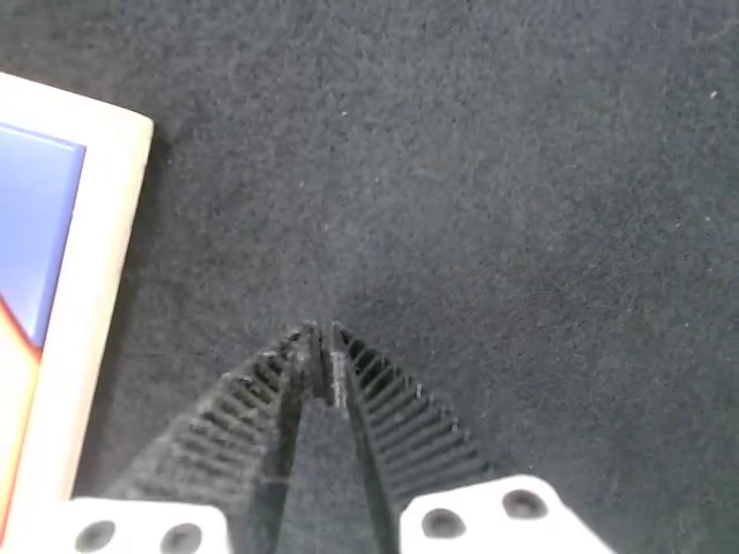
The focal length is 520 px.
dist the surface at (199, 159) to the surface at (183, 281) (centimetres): 3.0
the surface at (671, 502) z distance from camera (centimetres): 14.2
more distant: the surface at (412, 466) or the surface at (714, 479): surface at (714, 479)
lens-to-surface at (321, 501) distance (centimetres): 13.8
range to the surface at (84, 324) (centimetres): 12.8
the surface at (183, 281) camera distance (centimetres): 13.2
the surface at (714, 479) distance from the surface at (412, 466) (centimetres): 10.6
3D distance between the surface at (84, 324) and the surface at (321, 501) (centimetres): 7.5
